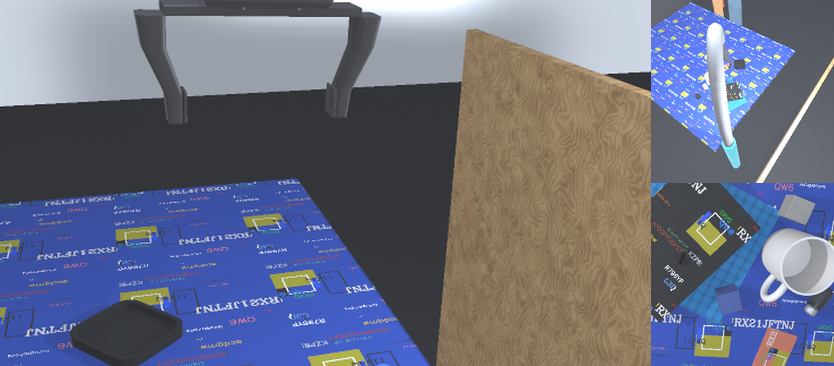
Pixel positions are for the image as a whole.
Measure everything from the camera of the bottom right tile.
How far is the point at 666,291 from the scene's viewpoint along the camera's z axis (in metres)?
0.43

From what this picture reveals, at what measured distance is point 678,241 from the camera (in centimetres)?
41.4

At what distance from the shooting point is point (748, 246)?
466 mm

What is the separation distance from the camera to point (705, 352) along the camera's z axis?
501mm
